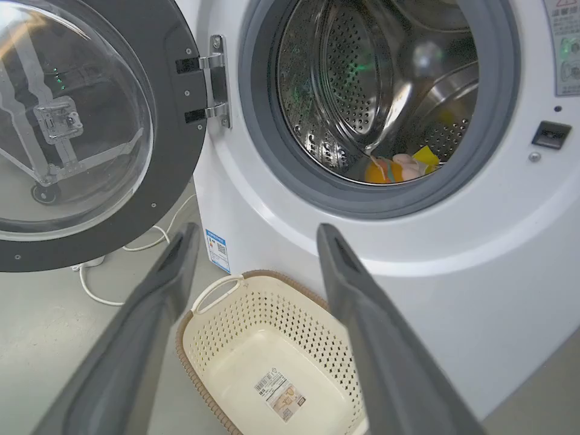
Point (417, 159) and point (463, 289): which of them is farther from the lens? point (417, 159)
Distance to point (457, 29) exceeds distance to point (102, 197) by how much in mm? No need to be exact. 216 mm
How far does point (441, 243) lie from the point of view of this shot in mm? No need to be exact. 385 mm
